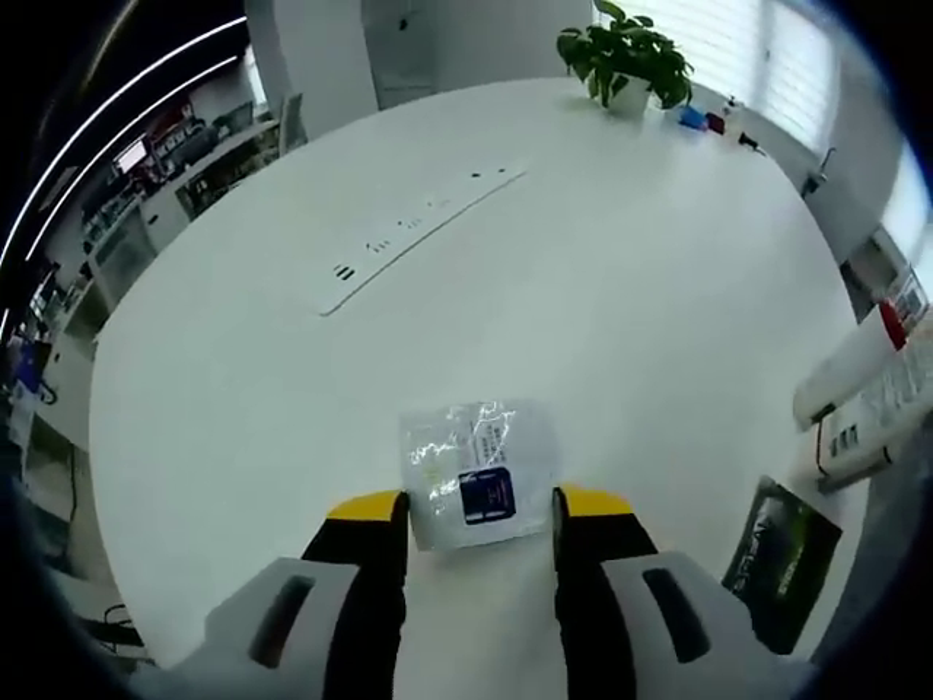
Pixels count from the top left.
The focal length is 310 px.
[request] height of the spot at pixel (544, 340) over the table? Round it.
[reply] Its height is 0 centimeters.
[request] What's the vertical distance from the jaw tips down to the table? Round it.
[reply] The drop is 3 centimeters.
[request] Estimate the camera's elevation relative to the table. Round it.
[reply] It's 16 centimeters up.
